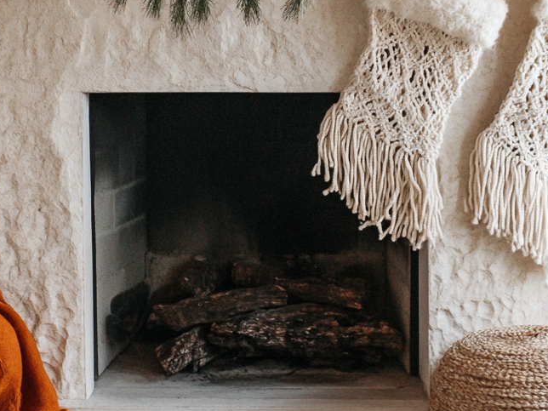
**width of the firebox opening, in feet? Leave out the unit.**
2.1

**Hey, how wide's the charred log at x=311, y=336, in feet? Leave out the unit.**
0.3

**Depth of the woven jute pouf from the viewer, in feet? Leave out the unit.**
4.8

**what depth is the fireplace surround at
Give it in feet. Leave out the unit.**
5.4

**Distance of the firebox opening at x=232, y=228 relative to the fireplace surround at x=220, y=57, in feet? Leave out the unit.**
1.4

